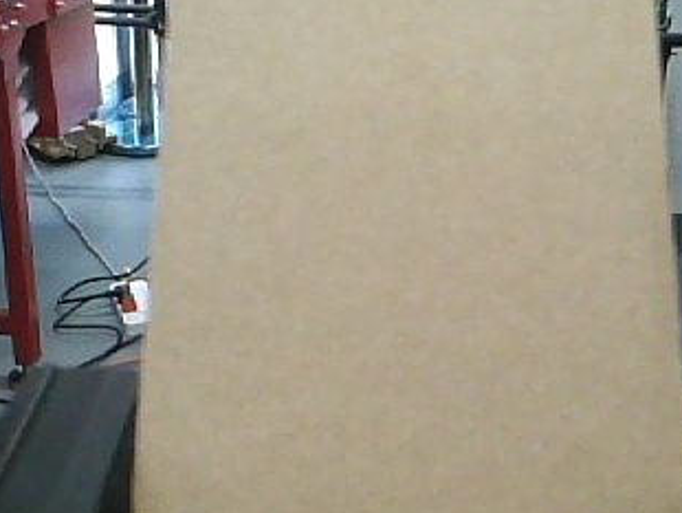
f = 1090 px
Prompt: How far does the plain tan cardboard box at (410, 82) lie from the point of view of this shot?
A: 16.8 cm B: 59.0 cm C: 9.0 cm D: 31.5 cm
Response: C

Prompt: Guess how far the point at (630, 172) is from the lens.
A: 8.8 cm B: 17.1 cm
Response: A

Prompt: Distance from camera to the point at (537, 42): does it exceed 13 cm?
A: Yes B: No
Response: B

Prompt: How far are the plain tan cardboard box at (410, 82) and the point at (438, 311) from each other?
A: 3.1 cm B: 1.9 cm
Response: B

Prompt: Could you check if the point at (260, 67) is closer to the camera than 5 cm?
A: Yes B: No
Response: B

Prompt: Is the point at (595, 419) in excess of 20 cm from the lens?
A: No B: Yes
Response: A

